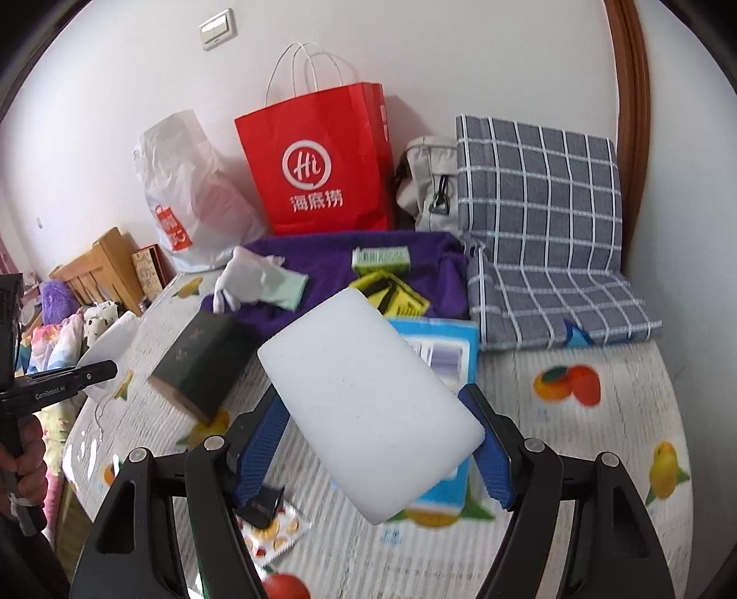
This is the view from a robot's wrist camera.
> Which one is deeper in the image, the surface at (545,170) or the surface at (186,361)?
the surface at (545,170)
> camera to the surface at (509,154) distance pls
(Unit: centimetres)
30.2 cm
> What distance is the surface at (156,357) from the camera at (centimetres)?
35.6 cm
